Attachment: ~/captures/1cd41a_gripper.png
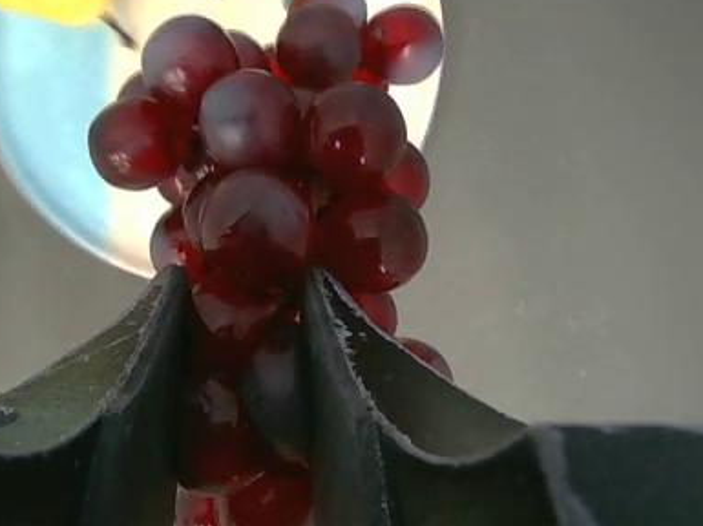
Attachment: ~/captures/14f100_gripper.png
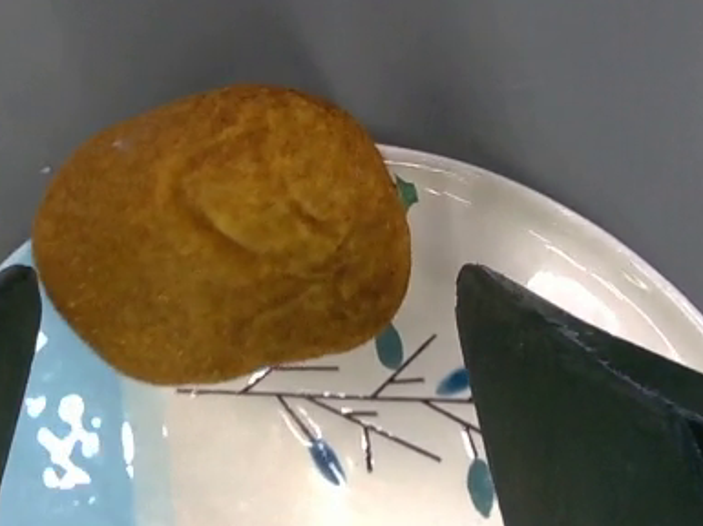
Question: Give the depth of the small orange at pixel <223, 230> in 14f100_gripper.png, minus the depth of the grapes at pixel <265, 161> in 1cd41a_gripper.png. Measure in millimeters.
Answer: -33 millimetres

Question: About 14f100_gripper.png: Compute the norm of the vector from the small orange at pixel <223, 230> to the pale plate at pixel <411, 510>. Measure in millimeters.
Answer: About 95 millimetres

